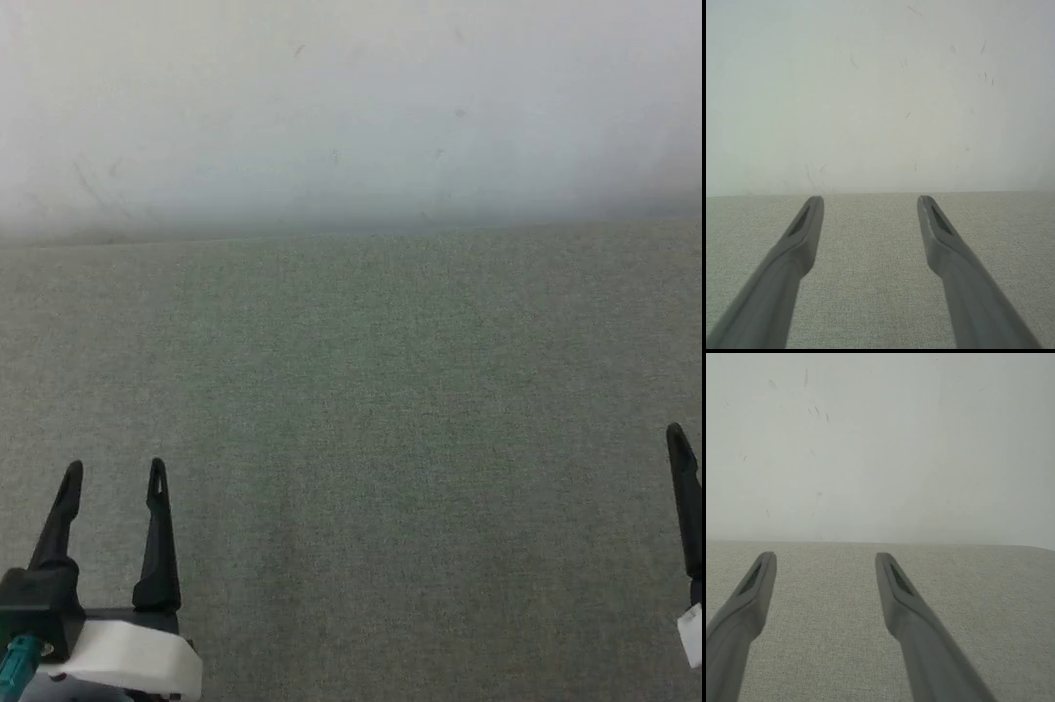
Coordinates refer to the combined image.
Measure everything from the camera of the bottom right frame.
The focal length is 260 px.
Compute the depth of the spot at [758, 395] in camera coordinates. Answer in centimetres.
It's about 42.5 centimetres away.

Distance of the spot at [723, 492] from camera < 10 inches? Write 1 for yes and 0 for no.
0

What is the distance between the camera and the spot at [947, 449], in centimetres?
Approximately 50.2 centimetres.

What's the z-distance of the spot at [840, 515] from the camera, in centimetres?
Around 56.0 centimetres.

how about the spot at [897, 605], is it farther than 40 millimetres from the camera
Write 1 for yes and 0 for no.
1

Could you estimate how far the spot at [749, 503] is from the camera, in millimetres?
Close to 533 millimetres.

